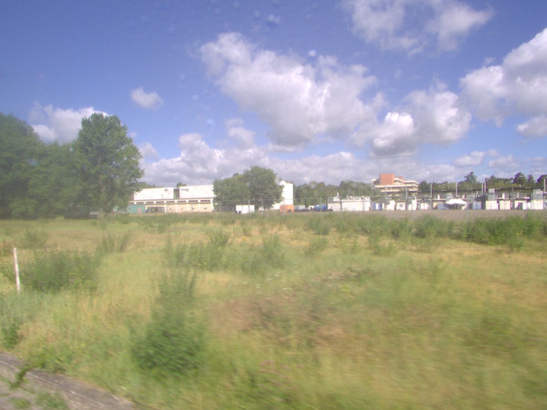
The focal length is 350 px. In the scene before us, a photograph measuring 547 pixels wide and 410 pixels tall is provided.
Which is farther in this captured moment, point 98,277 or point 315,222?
point 315,222

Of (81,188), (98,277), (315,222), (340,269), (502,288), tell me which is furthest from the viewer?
(81,188)

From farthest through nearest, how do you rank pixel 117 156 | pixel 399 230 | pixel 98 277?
1. pixel 117 156
2. pixel 399 230
3. pixel 98 277

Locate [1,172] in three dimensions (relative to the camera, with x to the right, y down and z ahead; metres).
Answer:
(-34.26, -3.90, 41.86)

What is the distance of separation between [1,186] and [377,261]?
47.9m

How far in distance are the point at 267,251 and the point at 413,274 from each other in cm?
316

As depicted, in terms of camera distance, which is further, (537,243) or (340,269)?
(537,243)

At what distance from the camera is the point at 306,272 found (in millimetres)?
7689

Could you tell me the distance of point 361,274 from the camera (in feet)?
24.1

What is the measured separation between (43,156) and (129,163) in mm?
15201

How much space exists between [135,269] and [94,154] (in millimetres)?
31667

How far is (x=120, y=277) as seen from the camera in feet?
23.2

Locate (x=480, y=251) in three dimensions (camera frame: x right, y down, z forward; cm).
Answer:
(609, 132, 1078)

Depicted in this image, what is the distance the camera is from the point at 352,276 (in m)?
7.53

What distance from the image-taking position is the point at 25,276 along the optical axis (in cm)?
604

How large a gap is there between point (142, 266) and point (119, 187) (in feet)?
98.5

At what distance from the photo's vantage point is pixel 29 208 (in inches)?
1803

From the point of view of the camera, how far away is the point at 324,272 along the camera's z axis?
25.0 ft

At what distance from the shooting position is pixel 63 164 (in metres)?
45.2

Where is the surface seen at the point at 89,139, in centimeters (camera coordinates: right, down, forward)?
(-1893, -650, 3490)

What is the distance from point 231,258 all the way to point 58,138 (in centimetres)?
4519

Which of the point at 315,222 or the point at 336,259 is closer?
the point at 336,259

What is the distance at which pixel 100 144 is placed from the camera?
36947 millimetres
